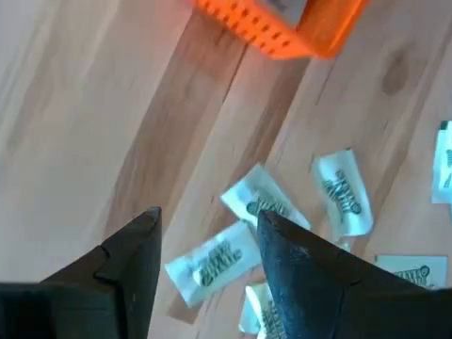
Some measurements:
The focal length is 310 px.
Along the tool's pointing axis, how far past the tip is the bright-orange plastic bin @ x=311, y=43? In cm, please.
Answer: Close to 7.0 cm.
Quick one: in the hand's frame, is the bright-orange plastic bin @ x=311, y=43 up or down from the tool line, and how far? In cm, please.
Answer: Move the gripper 6.4 cm up.
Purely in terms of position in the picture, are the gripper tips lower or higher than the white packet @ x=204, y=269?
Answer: In the picture, the gripper tips appear higher than the white packet @ x=204, y=269.
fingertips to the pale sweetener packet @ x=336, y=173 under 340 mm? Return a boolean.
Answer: true
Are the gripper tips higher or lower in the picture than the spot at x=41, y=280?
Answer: The gripper tips are higher in the picture.
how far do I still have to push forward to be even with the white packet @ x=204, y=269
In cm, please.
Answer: Still 7.6 cm.
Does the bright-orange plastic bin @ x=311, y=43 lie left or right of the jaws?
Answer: My answer: right.
